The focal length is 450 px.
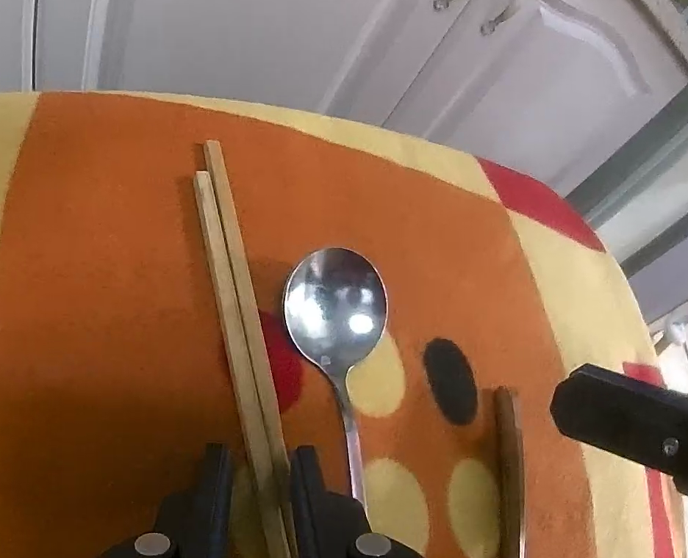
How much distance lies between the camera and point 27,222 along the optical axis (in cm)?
12.7

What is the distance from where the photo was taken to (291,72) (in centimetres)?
50.0

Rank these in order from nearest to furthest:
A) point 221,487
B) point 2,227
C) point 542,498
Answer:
point 221,487
point 2,227
point 542,498

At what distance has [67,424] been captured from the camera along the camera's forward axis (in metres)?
0.102

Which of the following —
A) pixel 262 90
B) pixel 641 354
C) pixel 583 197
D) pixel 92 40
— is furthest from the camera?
pixel 583 197

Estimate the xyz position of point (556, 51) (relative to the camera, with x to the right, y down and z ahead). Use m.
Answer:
(0.303, -0.319, 0.518)

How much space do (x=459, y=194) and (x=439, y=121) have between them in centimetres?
40.7

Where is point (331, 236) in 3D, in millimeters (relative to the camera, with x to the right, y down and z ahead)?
(-5, -18, 187)

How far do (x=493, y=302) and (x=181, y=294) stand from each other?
15.0 centimetres

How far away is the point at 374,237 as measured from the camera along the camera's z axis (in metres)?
0.200

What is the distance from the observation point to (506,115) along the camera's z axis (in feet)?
2.046

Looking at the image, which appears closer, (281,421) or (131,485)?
(131,485)

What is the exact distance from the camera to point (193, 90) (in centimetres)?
48.5

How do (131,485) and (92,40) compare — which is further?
(92,40)

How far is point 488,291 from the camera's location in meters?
0.222

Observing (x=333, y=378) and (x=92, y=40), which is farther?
(x=92, y=40)

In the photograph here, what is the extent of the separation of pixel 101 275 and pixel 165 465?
6.4 cm

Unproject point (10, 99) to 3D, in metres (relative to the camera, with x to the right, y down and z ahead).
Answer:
(-0.140, -0.088, 0.150)

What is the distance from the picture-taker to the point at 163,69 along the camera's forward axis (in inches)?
17.66

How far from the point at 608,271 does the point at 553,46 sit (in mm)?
370

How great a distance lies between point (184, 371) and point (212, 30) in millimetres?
430

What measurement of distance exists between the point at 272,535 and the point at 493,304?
0.155m

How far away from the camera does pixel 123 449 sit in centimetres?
10.7
